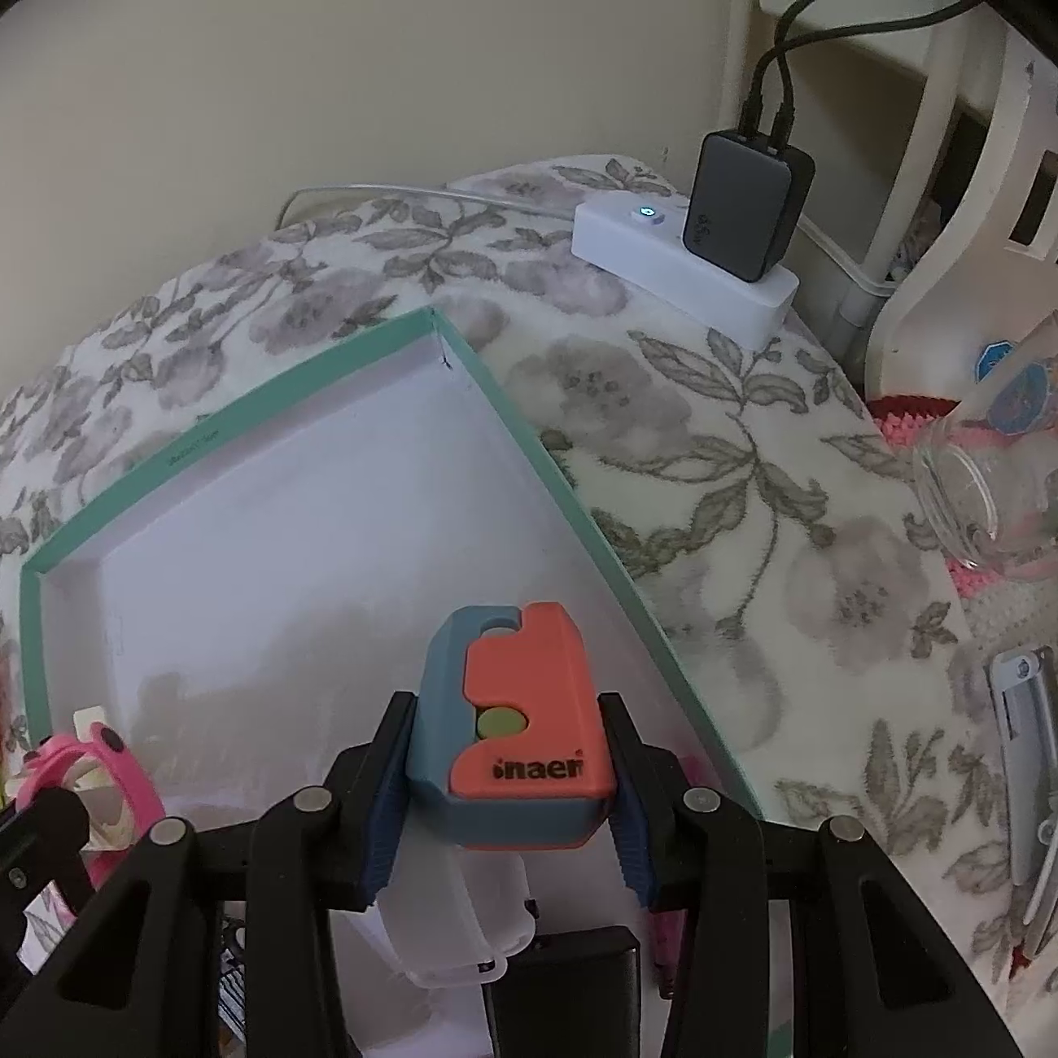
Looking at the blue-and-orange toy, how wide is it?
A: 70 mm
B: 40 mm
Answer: B
